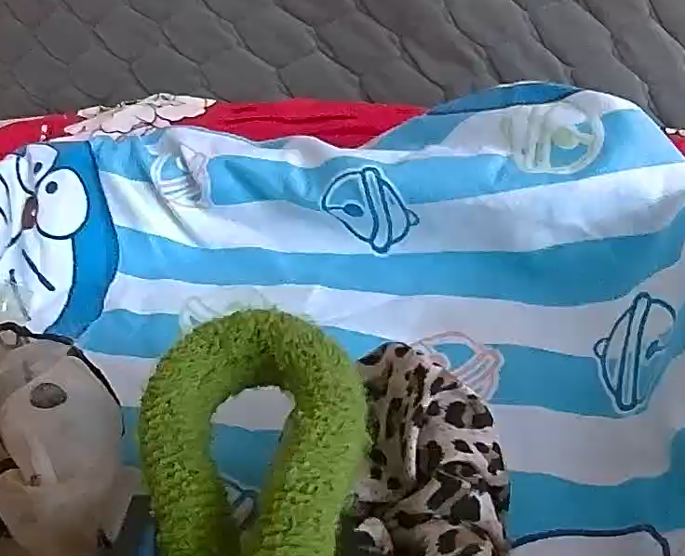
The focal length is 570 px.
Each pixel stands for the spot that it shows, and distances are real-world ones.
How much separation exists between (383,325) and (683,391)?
103mm

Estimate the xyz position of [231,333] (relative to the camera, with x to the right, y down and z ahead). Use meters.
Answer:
(-0.023, 0.012, 0.119)

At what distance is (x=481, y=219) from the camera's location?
0.654ft

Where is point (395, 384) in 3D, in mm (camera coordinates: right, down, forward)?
(13, 24, 131)

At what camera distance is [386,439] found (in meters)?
0.123

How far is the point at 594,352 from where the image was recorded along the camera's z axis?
17.3cm

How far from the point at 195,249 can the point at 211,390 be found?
0.439 feet

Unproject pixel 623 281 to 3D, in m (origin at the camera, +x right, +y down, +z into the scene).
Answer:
(0.097, -0.002, 0.180)

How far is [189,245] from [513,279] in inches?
5.26

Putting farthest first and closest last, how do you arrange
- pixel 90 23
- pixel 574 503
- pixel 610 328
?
pixel 90 23, pixel 610 328, pixel 574 503

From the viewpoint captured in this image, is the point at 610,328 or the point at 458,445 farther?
the point at 610,328

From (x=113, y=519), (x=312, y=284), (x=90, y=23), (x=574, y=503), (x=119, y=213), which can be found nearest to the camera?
(x=113, y=519)

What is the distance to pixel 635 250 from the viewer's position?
0.179 m

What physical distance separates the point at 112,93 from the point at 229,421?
1.335 feet

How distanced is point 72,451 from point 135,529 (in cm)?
3.5

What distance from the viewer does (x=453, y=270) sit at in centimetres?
20.6

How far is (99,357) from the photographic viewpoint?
194mm

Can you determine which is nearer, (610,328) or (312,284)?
(610,328)

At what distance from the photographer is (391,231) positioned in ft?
0.708

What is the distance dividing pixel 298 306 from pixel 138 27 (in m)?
0.359

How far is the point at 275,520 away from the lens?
0.286ft

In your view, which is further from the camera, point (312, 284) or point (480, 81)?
point (480, 81)

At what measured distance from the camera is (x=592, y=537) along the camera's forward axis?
0.127 meters
